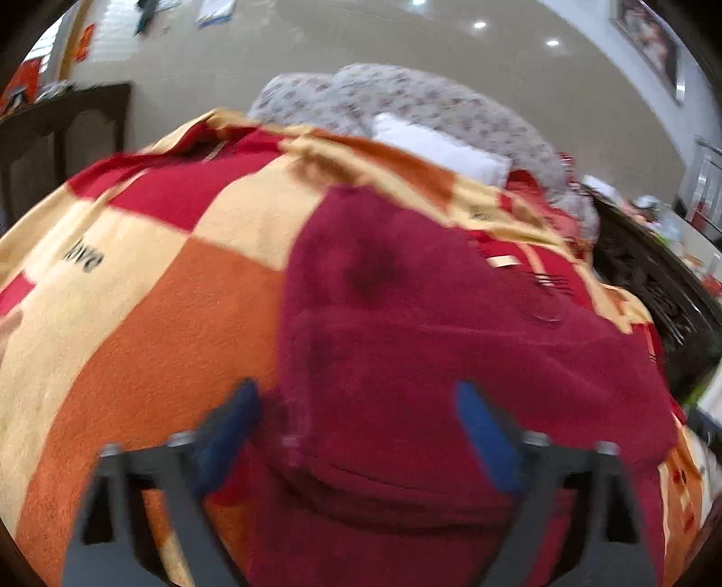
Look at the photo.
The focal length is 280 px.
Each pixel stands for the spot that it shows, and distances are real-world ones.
For the log: distance between the point at (314, 427) and the point at (372, 103)? 84.1 centimeters.
camera to the point at (361, 528) distance pls 8.7 centimeters.
Do you think the point at (476, 217) or the point at (167, 262) is closer to the camera? The point at (167, 262).
Tell me the distance between the camera and the point at (372, 103). 65.4 centimeters.
Does the point at (298, 196) appear closer to the camera than the point at (285, 100) in this picture? Yes.
